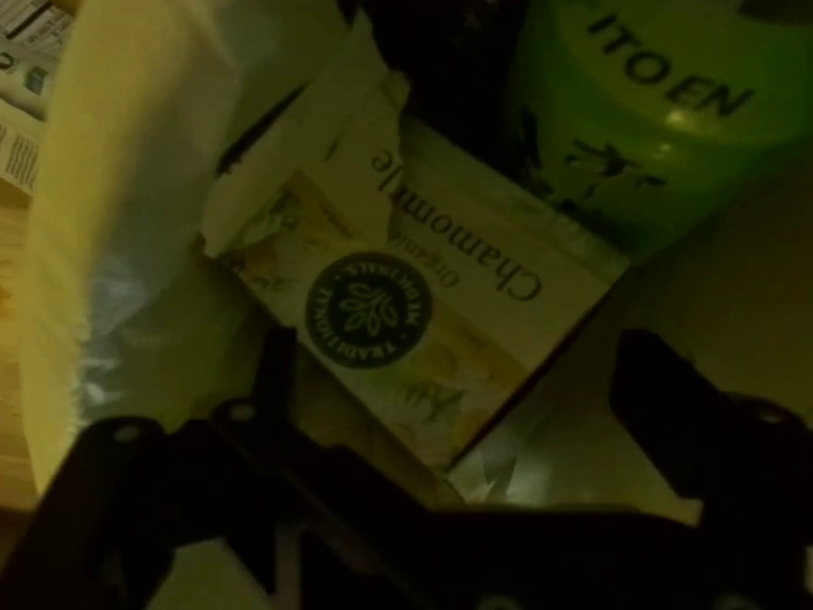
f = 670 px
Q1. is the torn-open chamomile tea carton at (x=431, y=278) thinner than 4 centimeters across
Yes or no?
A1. no

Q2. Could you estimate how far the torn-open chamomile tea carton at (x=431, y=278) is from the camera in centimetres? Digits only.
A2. 16.7

